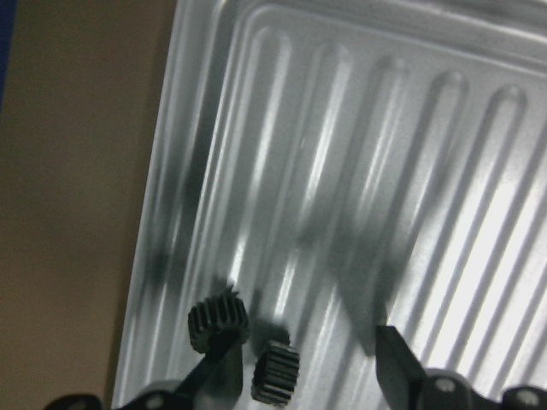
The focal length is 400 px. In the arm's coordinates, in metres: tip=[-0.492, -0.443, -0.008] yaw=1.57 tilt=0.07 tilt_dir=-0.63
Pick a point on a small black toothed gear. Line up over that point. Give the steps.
Small black toothed gear: pixel (278, 365)
Where the gripper would land: (304, 348)
Gap right in the image ≈ -0.010 m
Gap up in the image ≈ 0.003 m
Image right, in the arm's axes = (cos(yaw), sin(yaw)) = (cos(1.57), sin(1.57)) = (0.001, 1.000)
Image up, in the arm's axes = (-sin(yaw), cos(yaw)) = (-1.000, 0.001)
Move = gap right * image right + gap up * image up = -0.010 * (0.001, 1.000) + 0.003 * (-1.000, 0.001) = (-0.003, -0.010) m
Target = tip + move = (-0.492, -0.443) + (-0.003, -0.010) = (-0.495, -0.453) m
Distance to move = sqrt((-0.003)^2 + (-0.010)^2) = 0.010 m
Lined up before moving (within 0.02 m)? 0.010 < 0.02, so yes
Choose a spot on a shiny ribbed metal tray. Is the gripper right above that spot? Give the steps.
Shiny ribbed metal tray: pixel (373, 191)
Where the gripper would land: (304, 348)
Gap right in the image ≈ 0.024 m
Gap up in the image ≈ 0.065 m
Image right, in the arm's axes = (cos(yaw), sin(yaw)) = (cos(1.57), sin(1.57)) = (0.001, 1.000)
Image up, in the arm's axes = (-sin(yaw), cos(yaw)) = (-1.000, 0.001)
Move = gap right * image right + gap up * image up = 0.024 * (0.001, 1.000) + 0.065 * (-1.000, 0.001) = (-0.065, 0.024) m
Target = tip + move = (-0.492, -0.443) + (-0.065, 0.024) = (-0.557, -0.419) m
Distance to move = sqrt((-0.065)^2 + 0.024^2) = 0.069 m
Lined up (within 0.02 m)? 0.069 >= 0.02, so no
